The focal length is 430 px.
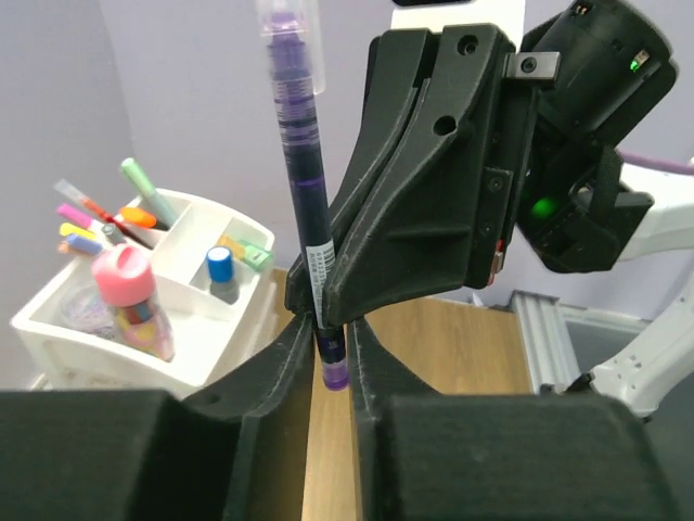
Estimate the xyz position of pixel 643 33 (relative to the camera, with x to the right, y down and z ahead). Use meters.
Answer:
(0.136, -0.108, 0.195)

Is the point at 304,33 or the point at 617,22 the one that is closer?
the point at 304,33

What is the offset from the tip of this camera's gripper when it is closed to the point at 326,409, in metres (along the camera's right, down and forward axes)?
(-0.027, 0.192, 0.473)

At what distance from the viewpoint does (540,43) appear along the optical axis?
0.221 meters

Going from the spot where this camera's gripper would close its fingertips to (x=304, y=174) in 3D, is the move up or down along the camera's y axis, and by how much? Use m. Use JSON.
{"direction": "up", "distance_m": 0.042}

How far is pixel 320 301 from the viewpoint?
12.9cm

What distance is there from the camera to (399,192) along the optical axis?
0.141m

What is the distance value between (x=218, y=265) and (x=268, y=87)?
0.344 m

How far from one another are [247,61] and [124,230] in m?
0.328

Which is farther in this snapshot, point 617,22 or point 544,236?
point 544,236

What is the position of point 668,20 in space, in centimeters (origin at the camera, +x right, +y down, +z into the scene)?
(39.4, -30.4, 52.1)

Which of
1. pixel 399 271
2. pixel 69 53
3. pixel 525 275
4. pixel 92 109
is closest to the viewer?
pixel 399 271

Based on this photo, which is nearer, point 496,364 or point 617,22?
point 617,22

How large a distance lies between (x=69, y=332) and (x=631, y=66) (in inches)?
17.21

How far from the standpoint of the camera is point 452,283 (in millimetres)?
171

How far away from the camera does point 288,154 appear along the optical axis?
104 mm

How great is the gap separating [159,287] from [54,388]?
0.464 ft

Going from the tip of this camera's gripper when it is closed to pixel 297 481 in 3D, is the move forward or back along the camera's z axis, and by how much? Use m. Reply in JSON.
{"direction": "back", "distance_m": 0.058}

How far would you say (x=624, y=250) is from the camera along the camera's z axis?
11.36 inches

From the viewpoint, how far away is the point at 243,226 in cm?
53.0

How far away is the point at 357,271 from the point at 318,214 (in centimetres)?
2.5

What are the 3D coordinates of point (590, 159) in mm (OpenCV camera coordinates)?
(138, -61, 241)

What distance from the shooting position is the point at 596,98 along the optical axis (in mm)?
212

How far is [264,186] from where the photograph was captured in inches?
30.34

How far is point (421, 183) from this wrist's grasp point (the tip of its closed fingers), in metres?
0.059

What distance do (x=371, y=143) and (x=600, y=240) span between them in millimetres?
177

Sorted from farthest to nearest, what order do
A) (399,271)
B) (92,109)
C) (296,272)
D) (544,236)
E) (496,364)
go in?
(496,364)
(92,109)
(544,236)
(399,271)
(296,272)
